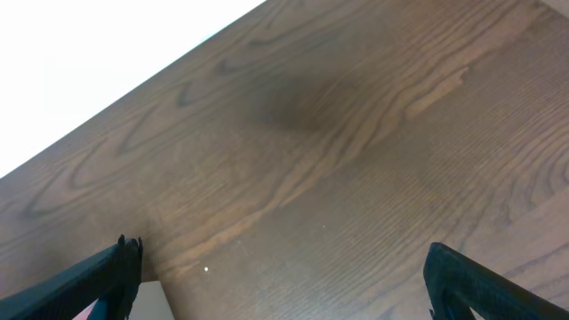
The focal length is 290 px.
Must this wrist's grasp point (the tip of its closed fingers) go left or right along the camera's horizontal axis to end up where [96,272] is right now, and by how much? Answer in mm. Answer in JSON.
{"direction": "left", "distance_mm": 48}

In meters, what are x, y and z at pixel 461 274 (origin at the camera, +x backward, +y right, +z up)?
(-0.077, 0.048, -0.031)

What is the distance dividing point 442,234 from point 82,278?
15.47 inches

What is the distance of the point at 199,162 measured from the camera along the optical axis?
0.47 meters

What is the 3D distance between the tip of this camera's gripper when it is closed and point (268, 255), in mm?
321

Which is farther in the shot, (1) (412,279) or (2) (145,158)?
(2) (145,158)

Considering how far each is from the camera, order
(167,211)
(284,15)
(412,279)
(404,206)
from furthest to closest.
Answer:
(284,15)
(167,211)
(404,206)
(412,279)

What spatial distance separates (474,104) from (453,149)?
0.08 metres

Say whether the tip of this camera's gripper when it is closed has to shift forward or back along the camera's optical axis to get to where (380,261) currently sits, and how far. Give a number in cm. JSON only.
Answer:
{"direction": "forward", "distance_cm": 27.3}

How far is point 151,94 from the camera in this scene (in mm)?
535

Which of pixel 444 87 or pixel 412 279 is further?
pixel 444 87

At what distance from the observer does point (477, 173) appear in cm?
37.8

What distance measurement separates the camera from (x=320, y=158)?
42.9 cm

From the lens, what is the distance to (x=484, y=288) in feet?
0.23

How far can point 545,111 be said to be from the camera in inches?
15.17

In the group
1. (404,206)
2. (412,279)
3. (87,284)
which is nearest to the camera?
(87,284)

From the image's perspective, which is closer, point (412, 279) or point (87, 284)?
point (87, 284)

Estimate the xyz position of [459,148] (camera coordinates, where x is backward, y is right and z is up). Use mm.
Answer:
(-392, 243, 14)

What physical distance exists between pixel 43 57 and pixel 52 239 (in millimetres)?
293

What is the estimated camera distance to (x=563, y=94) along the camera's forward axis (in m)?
0.39

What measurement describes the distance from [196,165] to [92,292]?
0.41 metres

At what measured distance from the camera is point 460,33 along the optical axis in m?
0.45

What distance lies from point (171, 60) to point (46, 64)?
0.19 meters

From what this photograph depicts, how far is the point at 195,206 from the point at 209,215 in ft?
0.09

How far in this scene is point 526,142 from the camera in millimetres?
378

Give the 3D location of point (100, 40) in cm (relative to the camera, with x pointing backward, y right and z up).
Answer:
(-45.4, -28.9, 18.8)

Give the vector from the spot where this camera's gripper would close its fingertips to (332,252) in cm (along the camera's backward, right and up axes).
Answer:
(-28.8, 6.8, -9.0)
